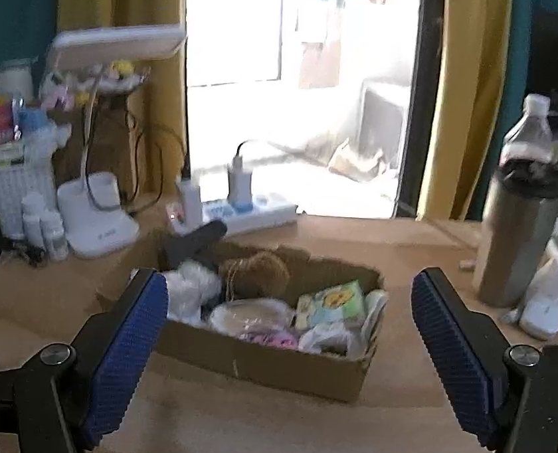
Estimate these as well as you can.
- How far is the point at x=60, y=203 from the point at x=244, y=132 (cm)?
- about 187.8 cm
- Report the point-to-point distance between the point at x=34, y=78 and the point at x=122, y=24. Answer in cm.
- about 19.3 cm
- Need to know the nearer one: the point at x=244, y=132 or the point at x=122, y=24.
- the point at x=122, y=24
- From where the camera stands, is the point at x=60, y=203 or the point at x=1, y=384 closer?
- the point at x=1, y=384
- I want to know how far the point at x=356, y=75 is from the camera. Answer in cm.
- about 226.4 cm
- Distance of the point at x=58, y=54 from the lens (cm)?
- about 30.3 cm
